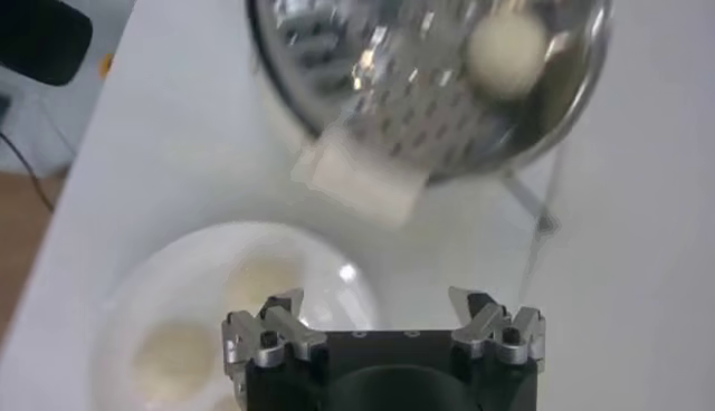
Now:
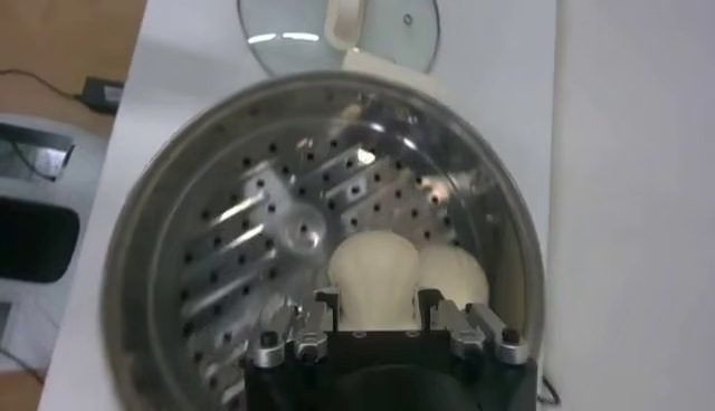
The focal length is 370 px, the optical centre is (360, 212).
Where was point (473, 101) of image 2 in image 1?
out of view
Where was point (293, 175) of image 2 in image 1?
out of view
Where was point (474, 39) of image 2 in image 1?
out of view
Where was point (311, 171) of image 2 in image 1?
out of view
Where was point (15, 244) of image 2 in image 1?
[23, 30]
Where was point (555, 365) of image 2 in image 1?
[555, 214]
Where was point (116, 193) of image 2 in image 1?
out of view
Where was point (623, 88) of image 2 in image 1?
out of view
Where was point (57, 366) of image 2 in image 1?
[113, 81]
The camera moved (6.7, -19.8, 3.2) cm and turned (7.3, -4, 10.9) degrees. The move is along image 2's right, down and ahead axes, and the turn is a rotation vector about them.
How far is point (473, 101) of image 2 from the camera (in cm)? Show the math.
Match in image 1: out of view, so can't triangulate
Depth by eye ≈ 53.7 cm
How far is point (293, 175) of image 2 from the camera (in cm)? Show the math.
Match in image 1: out of view, so can't triangulate
Depth by eye ≈ 32.1 cm
